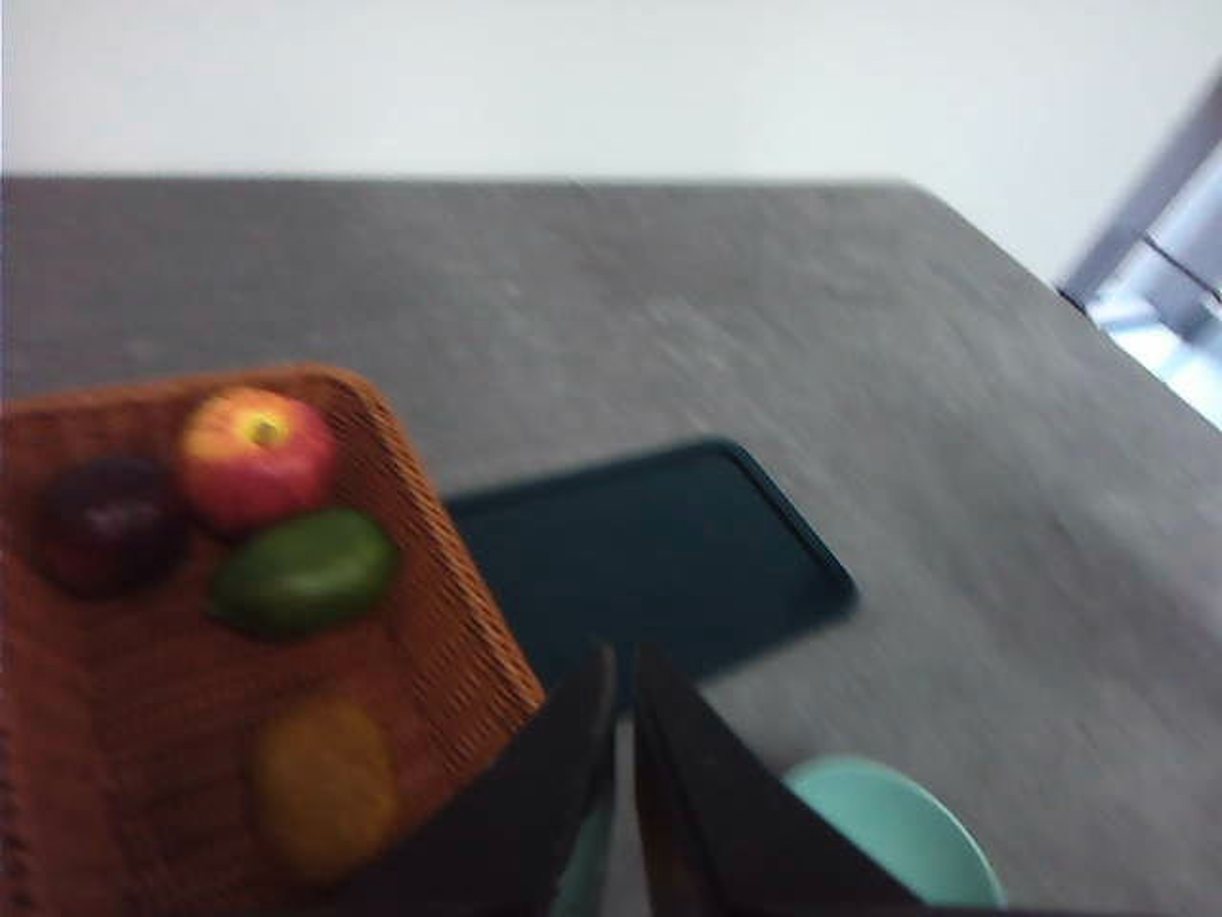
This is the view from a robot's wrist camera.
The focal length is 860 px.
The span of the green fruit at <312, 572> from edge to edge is 5.1 centimetres.
